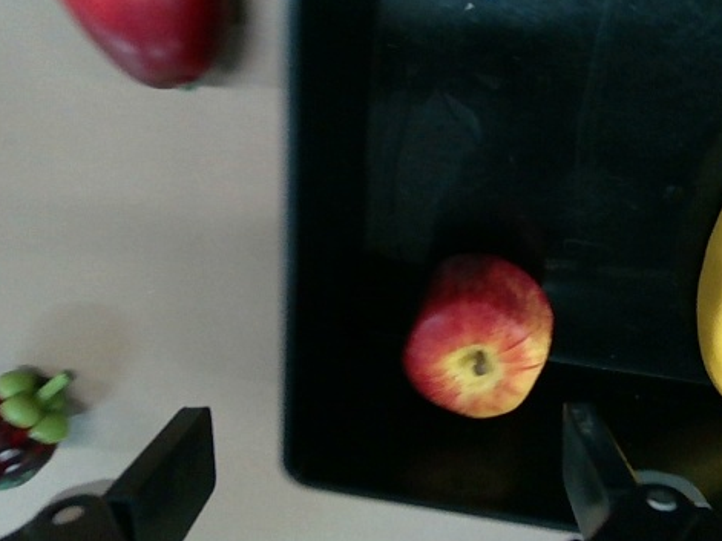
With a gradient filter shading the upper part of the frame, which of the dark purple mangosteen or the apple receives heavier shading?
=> The apple
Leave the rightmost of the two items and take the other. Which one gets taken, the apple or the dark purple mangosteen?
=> The dark purple mangosteen
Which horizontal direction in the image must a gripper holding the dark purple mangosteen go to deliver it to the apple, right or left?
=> Right
